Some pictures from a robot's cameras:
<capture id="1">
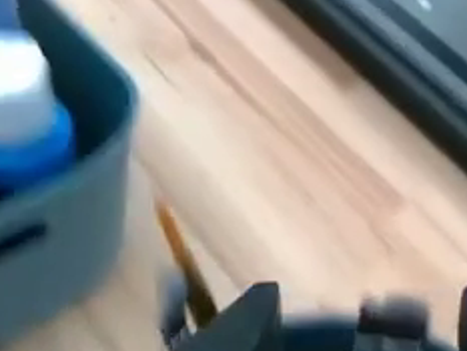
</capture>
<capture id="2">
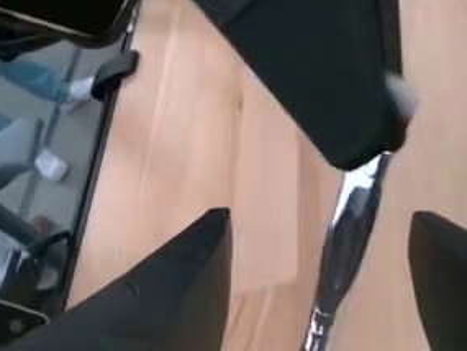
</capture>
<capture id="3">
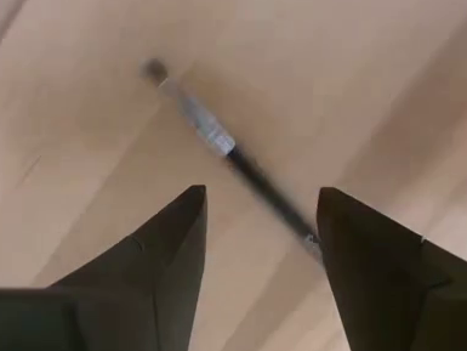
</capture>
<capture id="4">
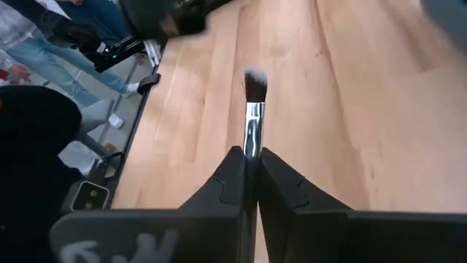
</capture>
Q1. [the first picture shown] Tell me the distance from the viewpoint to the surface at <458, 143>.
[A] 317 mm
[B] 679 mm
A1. [A]

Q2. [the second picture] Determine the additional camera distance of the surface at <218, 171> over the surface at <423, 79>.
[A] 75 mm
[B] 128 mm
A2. [A]

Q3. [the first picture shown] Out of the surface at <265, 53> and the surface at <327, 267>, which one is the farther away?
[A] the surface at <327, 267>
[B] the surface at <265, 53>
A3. [B]

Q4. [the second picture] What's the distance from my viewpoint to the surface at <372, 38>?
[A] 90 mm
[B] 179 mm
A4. [A]

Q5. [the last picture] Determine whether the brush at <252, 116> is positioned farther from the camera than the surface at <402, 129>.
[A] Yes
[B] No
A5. [B]

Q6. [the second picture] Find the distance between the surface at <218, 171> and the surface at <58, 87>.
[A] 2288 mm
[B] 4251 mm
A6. [A]

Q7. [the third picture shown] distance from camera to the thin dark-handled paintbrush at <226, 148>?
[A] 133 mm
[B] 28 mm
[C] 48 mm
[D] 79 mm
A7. [A]

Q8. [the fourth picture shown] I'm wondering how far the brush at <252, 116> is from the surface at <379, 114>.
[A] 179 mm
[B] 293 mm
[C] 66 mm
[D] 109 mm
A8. [A]

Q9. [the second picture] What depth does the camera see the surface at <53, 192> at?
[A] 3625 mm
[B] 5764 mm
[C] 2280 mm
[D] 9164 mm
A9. [C]

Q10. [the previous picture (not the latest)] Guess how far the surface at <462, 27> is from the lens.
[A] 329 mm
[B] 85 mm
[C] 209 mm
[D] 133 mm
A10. [D]

